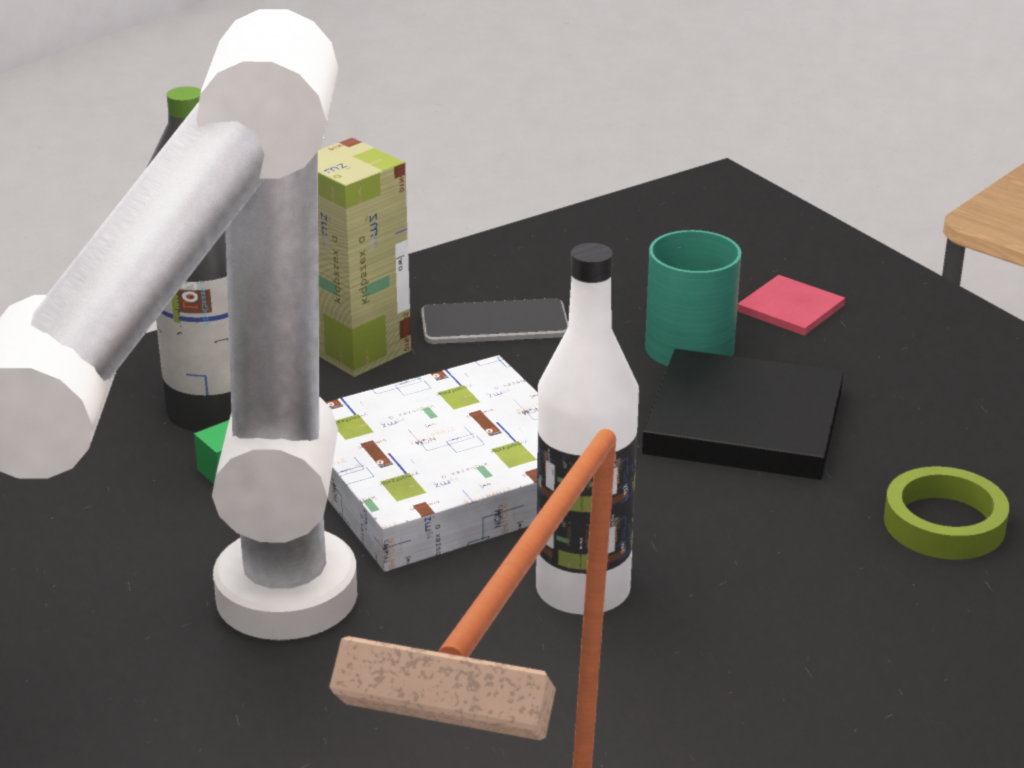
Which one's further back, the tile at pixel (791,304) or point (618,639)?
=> the tile at pixel (791,304)
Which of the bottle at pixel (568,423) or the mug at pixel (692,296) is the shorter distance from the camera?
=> the bottle
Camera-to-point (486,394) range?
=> 1.69 metres
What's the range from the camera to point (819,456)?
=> 1.64 metres
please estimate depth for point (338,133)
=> 4.14 metres
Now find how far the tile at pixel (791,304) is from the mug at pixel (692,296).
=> 0.17 metres
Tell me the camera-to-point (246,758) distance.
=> 1.36 metres
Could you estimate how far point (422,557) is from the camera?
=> 1.56 metres
